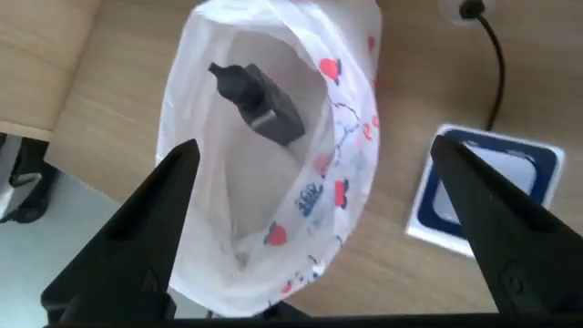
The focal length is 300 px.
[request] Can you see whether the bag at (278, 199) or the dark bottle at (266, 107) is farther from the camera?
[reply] Looks like the bag.
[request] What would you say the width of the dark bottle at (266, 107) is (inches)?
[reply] Roughly 1.8 in.
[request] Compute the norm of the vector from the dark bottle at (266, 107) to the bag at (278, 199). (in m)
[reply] About 0.131 m apart.
